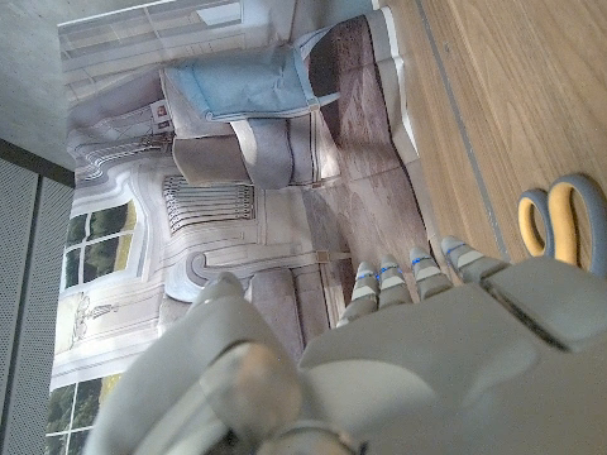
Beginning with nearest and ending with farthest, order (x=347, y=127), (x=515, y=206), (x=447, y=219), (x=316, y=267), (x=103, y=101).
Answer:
(x=515, y=206) → (x=447, y=219) → (x=316, y=267) → (x=347, y=127) → (x=103, y=101)

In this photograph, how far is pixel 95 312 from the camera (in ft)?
2.078

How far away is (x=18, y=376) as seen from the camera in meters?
1.173

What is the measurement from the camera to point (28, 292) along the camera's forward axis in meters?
1.269

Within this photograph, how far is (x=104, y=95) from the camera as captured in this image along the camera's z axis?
0.851 m

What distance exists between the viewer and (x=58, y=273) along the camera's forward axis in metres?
1.317

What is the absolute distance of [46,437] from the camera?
58.9 cm

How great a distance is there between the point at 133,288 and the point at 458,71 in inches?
26.29

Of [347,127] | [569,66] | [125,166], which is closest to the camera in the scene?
[569,66]

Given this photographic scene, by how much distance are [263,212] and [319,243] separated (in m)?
0.135

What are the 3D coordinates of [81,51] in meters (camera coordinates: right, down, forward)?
(-0.586, -0.434, 0.875)

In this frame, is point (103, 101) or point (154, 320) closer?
point (154, 320)

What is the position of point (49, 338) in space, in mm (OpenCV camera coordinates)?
(-972, 402, 1231)

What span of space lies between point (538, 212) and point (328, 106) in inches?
21.08

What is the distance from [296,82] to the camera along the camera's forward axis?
2.165 feet

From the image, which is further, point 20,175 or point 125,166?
point 20,175

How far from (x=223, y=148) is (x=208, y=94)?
11.8cm

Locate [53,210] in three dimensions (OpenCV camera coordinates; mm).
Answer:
(-1072, -63, 1403)

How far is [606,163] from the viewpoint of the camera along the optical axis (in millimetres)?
134

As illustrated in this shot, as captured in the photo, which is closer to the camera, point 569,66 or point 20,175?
point 569,66

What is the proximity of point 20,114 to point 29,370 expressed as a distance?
34.73 inches

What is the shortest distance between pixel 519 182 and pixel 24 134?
5.649 feet

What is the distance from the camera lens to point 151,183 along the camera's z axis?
0.671 m
